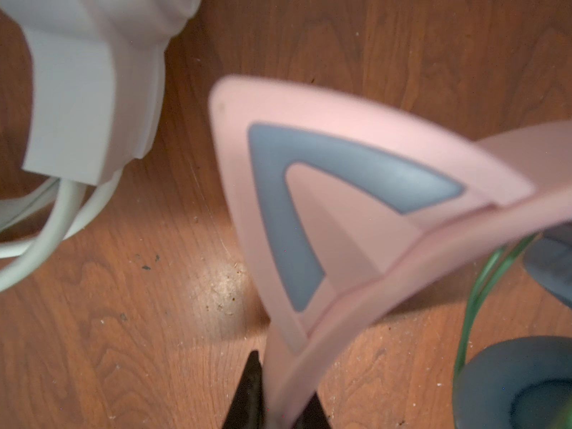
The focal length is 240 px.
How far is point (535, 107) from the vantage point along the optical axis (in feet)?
0.51

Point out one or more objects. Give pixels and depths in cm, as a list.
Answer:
- white headphones (87, 93): 6.1 cm

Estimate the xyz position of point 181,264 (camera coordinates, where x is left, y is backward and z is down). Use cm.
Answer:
(6.1, -13.8, 2.7)

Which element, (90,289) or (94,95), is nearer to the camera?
(94,95)

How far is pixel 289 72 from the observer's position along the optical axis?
12.2cm

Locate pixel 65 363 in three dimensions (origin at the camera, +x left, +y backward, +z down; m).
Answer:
(0.135, -0.140, 0.085)

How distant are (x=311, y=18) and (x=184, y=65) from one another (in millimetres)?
63

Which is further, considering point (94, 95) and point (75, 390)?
point (75, 390)

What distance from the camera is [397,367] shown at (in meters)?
0.20

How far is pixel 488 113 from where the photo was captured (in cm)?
15.1

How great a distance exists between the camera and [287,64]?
4.76 inches

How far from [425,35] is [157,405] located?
0.27 m

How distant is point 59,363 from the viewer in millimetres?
139

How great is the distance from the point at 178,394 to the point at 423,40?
252 mm

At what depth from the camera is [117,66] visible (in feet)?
0.20

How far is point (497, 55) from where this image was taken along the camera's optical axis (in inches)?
5.60

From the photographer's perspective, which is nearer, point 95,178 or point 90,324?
point 95,178

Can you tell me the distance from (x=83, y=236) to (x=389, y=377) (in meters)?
0.24
